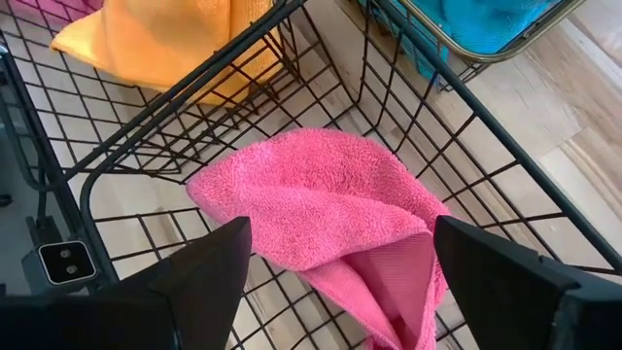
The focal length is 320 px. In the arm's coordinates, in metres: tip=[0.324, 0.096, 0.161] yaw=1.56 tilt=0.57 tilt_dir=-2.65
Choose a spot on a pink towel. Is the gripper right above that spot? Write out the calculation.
Pink towel: pixel (340, 208)
Where the gripper would land: (377, 224)
Gap right in the picture ≈ -0.025 m
Gap up in the picture ≈ 0.011 m
Picture right, in the arm's axes = (cos(yaw), sin(yaw)) = (cos(1.56), sin(1.56)) = (0.011, 1.000)
Picture up, in the arm's axes = (-sin(yaw), cos(yaw)) = (-1.000, 0.011)
Move = gap right × picture right + gap up × picture up = -0.025 × (0.011, 1.000) + 0.011 × (-1.000, 0.011) = (-0.011, -0.025) m
Goal = tip + move = (0.324, 0.096) + (-0.011, -0.025) = (0.313, 0.071) m
Distance to move = √((-0.011)² + (-0.025)²) = 0.027 m
Lined up (within 0.02 m)? 0.027 ≥ 0.02, so no
